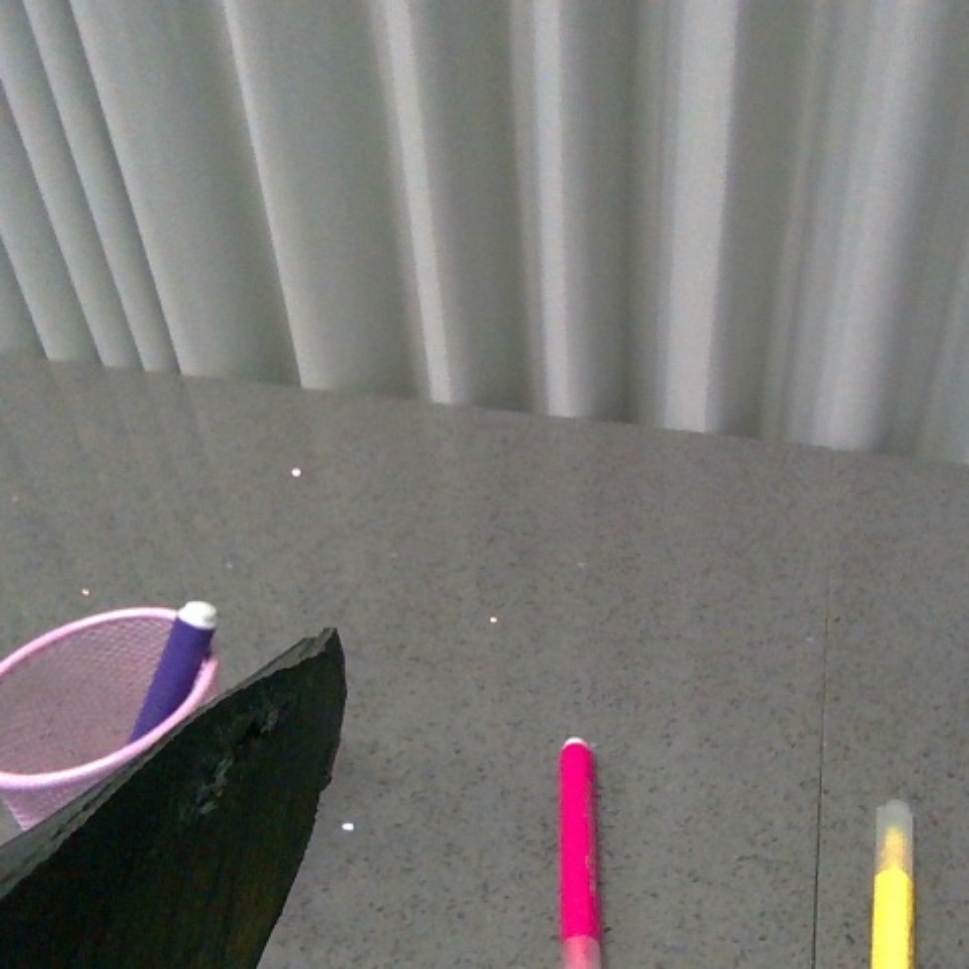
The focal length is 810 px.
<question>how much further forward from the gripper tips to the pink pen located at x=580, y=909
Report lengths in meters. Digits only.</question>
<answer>0.114</answer>
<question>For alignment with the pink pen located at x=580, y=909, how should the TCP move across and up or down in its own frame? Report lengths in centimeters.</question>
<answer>left: 1.8; down: 22.8</answer>
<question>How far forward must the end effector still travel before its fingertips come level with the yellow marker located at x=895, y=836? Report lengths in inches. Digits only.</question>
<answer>5.8</answer>
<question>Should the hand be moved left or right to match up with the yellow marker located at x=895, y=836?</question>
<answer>right</answer>
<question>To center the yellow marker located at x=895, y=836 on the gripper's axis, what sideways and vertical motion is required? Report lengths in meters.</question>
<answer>right: 0.116; down: 0.230</answer>
